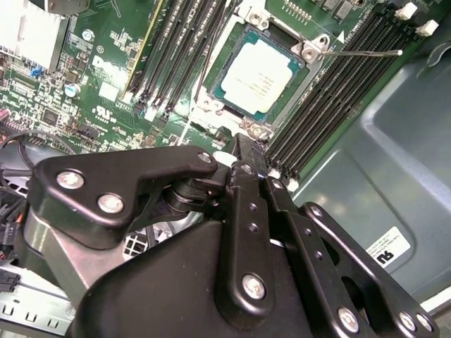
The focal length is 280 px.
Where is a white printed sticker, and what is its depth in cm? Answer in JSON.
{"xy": [392, 244], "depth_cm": 15.4}
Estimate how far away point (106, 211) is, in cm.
6.6
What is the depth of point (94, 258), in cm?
6.5
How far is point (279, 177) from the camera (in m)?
0.243
